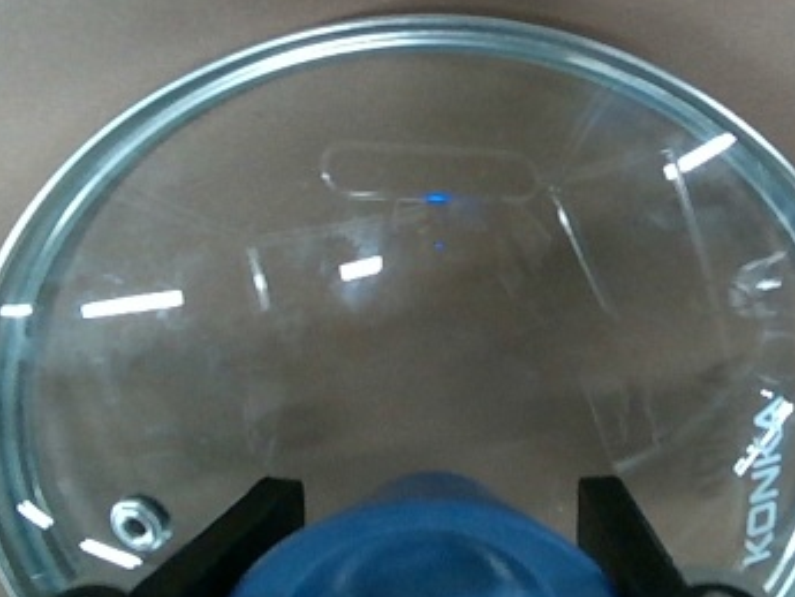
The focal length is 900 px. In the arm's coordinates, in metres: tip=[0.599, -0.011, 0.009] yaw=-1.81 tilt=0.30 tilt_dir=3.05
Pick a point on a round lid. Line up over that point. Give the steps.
Round lid: pixel (379, 250)
Going straight down, the gripper lands at: (440, 466)
Error right in the picture ≈ -0.009 m
Error up in the picture ≈ 0.046 m
Picture right, in the arm's axes = (cos(yaw), sin(yaw)) = (cos(-1.81), sin(-1.81)) = (-0.237, -0.972)
Picture up, in the arm's axes = (-sin(yaw), cos(yaw)) = (0.972, -0.237)
Move = error right * picture right + error up * picture up = -0.009 * (-0.237, -0.972) + 0.046 * (0.972, -0.237) = (0.047, -0.002) m
Goal = tip + move = (0.599, -0.011) + (0.047, -0.002) = (0.646, -0.013) m
Distance to move = sqrt(0.047^2 + (-0.002)^2) = 0.047 m
Lined up before the move (within 0.02 m)? 0.047 >= 0.02, so no
